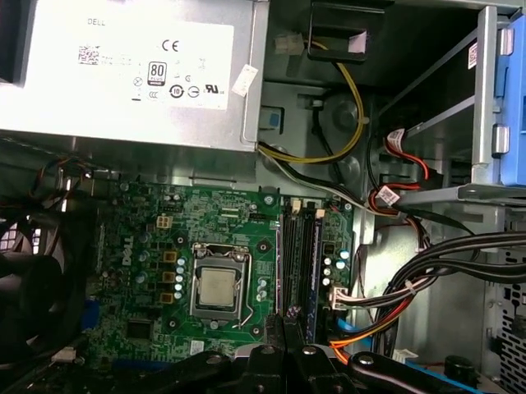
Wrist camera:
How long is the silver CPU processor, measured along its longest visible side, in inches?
2.8 inches

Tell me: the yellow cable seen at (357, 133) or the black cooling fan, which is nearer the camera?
the black cooling fan

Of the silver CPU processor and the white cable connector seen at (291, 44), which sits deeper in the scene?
the silver CPU processor

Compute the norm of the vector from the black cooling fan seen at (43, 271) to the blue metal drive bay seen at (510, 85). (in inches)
10.7 inches

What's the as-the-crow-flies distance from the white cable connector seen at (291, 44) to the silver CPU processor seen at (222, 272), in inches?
7.5 inches

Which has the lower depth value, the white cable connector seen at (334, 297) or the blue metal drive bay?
the blue metal drive bay

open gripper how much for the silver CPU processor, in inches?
2.0 inches

